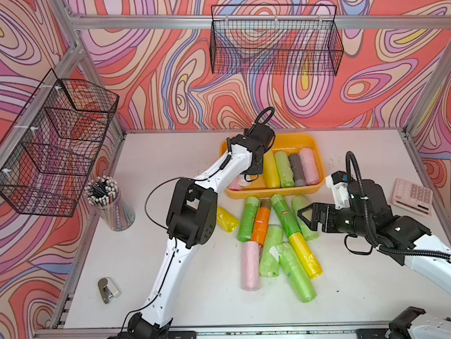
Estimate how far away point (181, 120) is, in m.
1.218
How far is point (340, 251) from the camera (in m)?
0.911
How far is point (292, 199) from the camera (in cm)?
100.1
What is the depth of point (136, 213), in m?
1.000
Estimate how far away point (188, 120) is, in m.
1.219
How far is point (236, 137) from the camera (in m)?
0.791
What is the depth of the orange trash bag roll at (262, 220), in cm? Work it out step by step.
Edges: (257, 243), (267, 198)
True size ~ 14.1 cm
Size in pixels = sqrt((267 - 257)**2 + (243 - 198)**2) = 46 px
Focal length ~ 300 px
Distance from the camera = focal length * true size / size in pixels = 300 * 14.1 / 46 = 92.0 cm
